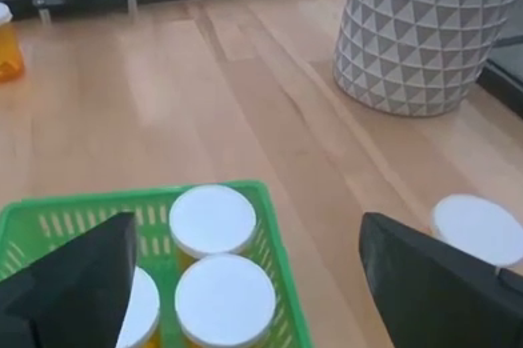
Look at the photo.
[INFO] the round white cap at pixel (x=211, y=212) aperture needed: 4.5 cm
